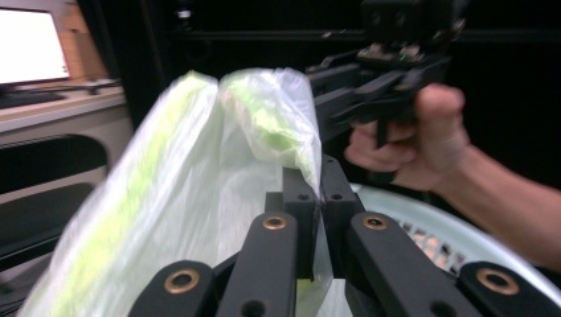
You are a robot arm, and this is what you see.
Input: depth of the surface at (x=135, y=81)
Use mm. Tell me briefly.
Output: About 1424 millimeters from the camera.
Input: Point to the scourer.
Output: No scourer in view, so I can't say.
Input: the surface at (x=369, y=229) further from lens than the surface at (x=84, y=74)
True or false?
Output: false
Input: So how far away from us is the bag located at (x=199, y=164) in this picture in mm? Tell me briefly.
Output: 133 millimeters from the camera.
